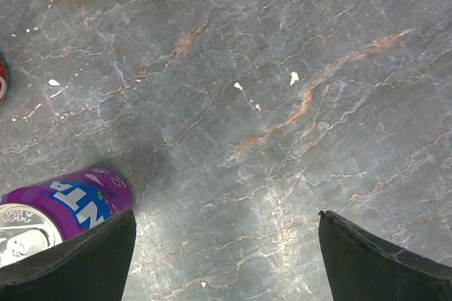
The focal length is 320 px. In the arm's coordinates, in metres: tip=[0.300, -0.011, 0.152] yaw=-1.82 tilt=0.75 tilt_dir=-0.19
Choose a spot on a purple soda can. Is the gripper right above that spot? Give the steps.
Purple soda can: pixel (36, 216)
Going straight down, the gripper lands at: (234, 180)
Offset right in the image ~ -0.110 m
Offset up in the image ~ -0.006 m
Image right, in the arm's axes = (cos(yaw), sin(yaw)) = (cos(-1.82), sin(-1.82)) = (-0.247, -0.969)
Image up, in the arm's axes = (-sin(yaw), cos(yaw)) = (0.969, -0.247)
Move = offset right * image right + offset up * image up = -0.110 * (-0.247, -0.969) + (-0.006) * (0.969, -0.247) = (0.021, 0.108) m
Target = tip + move = (0.300, -0.011) + (0.021, 0.108) = (0.321, 0.097) m
Length of the move = sqrt(0.021**2 + 0.108**2) = 0.110 m
Lined up (within 0.02 m)? 0.110 >= 0.02, so no
